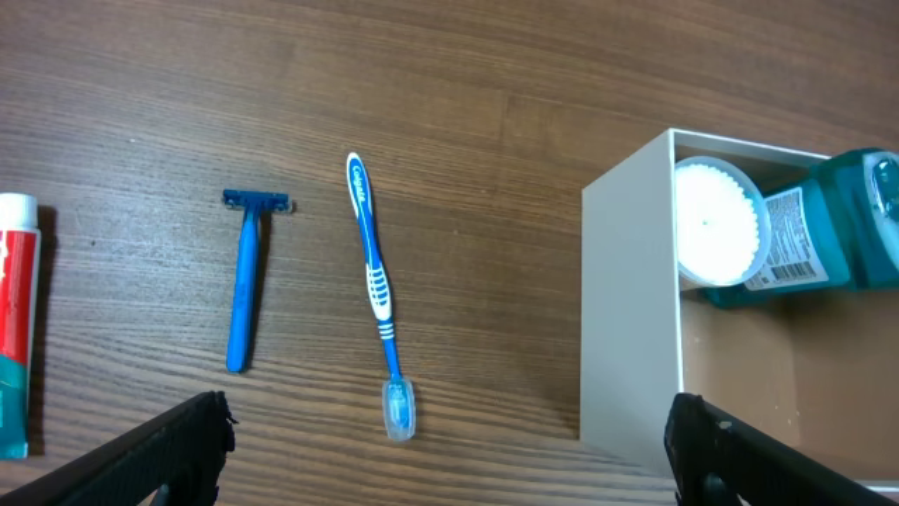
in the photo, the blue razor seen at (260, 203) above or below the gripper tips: above
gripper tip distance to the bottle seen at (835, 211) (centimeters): 26.9
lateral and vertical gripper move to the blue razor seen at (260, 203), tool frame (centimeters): left by 12.0; down by 2.5
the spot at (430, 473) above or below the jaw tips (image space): below
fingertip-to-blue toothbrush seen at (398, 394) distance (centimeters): 18.9
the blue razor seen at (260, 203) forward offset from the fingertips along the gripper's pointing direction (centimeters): 20.2
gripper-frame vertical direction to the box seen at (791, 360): down
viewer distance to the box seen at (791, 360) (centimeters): 35.6
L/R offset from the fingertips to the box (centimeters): right by 27.0
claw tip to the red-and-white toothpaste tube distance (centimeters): 29.0
